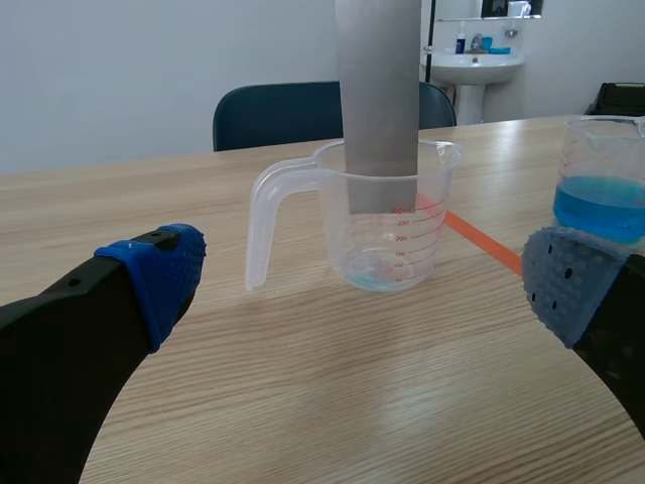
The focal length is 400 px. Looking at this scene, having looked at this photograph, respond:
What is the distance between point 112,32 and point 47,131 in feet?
1.183

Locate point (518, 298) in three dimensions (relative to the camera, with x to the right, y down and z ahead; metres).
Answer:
(0.128, 0.033, 0.262)

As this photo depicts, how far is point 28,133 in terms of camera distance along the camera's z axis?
1191mm

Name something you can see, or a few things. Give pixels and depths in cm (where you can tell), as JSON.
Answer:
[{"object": "sink", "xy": [474, 66], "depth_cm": 174.8}, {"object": "clear plastic beaker", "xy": [388, 243]}]

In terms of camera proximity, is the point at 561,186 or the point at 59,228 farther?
the point at 59,228

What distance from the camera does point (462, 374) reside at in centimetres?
20.6

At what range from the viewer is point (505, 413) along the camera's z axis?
0.185 m

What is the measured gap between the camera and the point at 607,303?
8.2 centimetres

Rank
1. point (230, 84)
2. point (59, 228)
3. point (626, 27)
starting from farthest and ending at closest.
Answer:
point (626, 27) > point (230, 84) > point (59, 228)

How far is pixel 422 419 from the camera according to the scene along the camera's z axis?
0.183 meters

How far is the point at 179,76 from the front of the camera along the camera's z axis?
4.246 feet

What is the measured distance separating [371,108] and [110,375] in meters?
0.190

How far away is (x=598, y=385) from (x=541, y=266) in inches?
5.61

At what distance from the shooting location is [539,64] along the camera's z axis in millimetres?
1858

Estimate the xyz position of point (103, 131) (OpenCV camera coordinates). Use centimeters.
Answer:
(-71.8, -38.0, 126.7)

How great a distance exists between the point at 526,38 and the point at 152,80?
5.315ft

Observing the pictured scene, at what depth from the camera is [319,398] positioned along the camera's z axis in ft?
0.640

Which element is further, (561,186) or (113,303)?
(561,186)
